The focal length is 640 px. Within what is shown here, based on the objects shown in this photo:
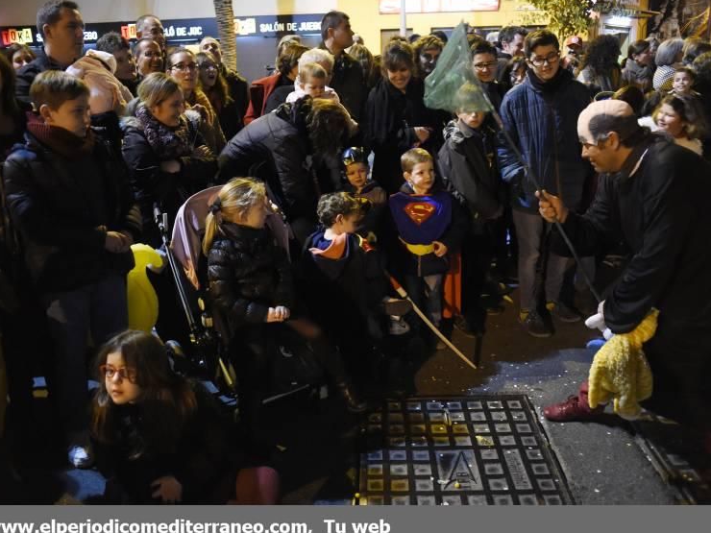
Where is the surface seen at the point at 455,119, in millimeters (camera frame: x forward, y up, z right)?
(5078, 1171, 800)

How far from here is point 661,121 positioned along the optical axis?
473 cm

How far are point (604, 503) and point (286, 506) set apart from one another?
1.56m

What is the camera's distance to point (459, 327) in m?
5.03

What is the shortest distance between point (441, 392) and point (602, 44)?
13.5 ft

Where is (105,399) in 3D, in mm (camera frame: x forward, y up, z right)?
(2790, -581, -1090)

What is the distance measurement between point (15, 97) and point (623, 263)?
507cm

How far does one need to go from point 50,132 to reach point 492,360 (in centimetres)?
316

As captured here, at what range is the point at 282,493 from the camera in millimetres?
3226

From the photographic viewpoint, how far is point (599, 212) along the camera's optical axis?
357cm

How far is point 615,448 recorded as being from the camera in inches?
138

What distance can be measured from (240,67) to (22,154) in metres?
16.2

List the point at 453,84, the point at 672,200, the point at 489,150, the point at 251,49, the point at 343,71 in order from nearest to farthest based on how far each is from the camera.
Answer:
the point at 672,200, the point at 453,84, the point at 489,150, the point at 343,71, the point at 251,49

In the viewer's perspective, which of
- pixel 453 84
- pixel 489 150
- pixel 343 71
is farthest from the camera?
pixel 343 71

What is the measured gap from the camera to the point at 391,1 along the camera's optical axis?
687 inches

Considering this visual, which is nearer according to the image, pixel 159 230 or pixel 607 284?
pixel 159 230

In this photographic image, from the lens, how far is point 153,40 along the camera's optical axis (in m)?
5.34

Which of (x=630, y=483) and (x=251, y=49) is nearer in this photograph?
(x=630, y=483)

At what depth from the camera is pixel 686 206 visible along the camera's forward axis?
2.80 m

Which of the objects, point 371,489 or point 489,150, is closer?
point 371,489

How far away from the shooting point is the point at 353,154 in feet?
14.8

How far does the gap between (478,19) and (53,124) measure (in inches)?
633

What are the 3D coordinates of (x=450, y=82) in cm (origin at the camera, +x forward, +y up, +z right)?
(366, 106, 54)
